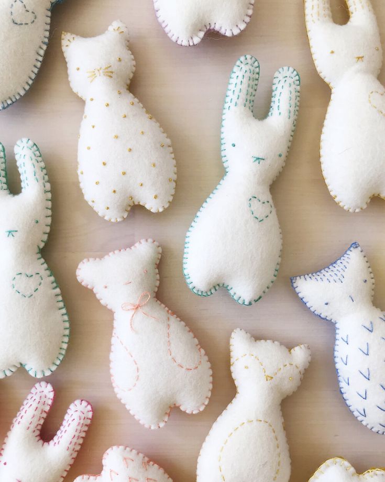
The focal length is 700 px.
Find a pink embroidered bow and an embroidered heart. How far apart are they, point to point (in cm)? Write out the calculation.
Pink embroidered bow: at (138, 307), depth: about 36.0 cm
Embroidered heart: at (26, 284), depth: about 35.4 cm
Offset across the image: about 5.7 cm
Depth offset = 36.0 - 35.4 = 0.6 cm
Total distance = sqrt(offset across the image^2 + depth offset^2) = sqrt(5.7^2 + 0.6^2) = 5.7 cm
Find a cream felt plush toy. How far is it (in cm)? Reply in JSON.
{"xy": [244, 191], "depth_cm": 35.8}
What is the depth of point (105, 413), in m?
0.372
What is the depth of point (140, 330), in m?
0.358
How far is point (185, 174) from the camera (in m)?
0.378
